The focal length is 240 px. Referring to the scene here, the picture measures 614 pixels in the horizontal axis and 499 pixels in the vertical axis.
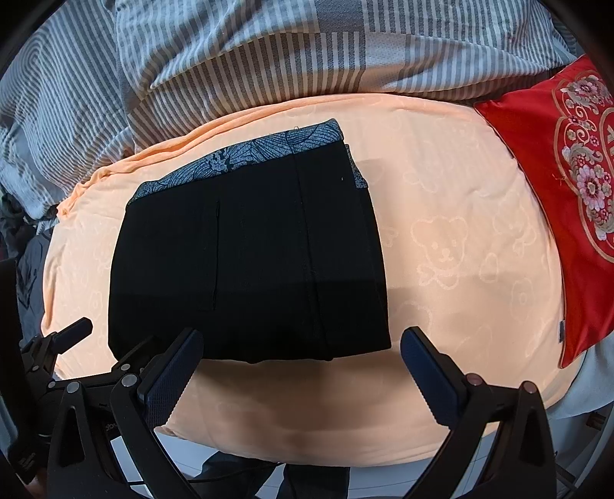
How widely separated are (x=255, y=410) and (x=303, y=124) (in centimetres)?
35.5

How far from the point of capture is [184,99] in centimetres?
26.4

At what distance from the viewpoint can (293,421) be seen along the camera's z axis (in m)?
0.20

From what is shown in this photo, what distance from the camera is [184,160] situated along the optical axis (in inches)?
12.80

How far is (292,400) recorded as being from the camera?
202 millimetres

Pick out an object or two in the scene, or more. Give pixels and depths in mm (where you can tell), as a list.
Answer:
- red cushion (583, 192)
- folded pants (250, 261): 162 mm
- striped duvet (269, 58)

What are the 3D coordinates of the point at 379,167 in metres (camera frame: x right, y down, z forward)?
(0.086, -0.109, 0.249)

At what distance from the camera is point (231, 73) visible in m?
0.23

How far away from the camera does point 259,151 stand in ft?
0.62

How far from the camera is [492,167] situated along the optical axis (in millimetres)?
219

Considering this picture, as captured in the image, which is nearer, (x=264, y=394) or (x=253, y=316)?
(x=253, y=316)

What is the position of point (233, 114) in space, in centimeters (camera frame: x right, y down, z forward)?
(-11.2, -23.2, 30.9)

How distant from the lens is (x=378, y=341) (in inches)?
5.52

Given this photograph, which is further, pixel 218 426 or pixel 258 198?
pixel 218 426

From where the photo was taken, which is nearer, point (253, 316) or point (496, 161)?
point (253, 316)

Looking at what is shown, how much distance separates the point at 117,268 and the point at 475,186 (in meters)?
0.42

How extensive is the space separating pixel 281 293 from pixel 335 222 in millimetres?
60

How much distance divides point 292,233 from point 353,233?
0.134 feet
